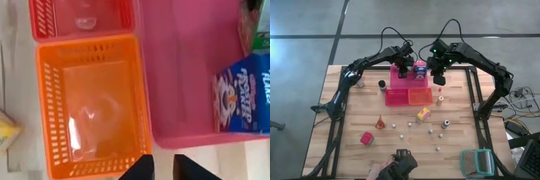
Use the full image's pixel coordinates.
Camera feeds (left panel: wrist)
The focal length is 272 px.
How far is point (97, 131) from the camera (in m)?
0.348
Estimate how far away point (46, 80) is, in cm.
30.4
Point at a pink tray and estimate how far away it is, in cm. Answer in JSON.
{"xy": [195, 73], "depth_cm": 35.8}
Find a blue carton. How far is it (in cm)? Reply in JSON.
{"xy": [257, 91], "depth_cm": 23.5}
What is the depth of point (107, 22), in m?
0.354
